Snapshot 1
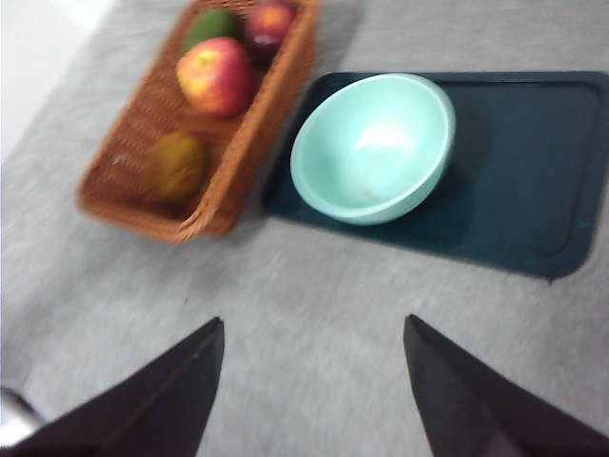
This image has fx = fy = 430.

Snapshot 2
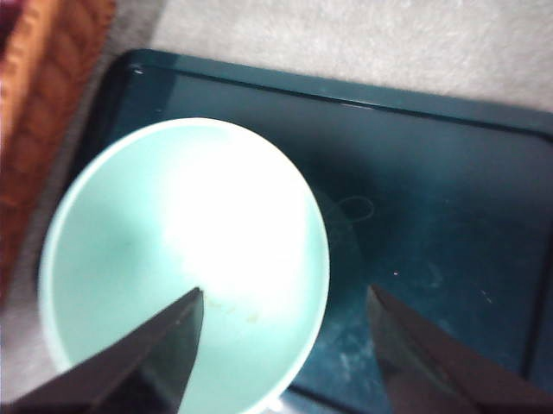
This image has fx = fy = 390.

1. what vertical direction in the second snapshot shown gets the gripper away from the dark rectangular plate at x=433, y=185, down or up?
down
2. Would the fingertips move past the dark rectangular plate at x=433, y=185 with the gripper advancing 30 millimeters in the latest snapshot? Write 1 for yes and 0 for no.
0
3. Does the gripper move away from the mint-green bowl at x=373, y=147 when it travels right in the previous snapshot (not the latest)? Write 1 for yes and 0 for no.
0
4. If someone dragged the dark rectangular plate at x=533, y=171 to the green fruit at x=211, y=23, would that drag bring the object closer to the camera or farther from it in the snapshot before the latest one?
farther
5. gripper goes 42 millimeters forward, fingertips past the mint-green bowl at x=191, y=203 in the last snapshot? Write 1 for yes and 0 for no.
0
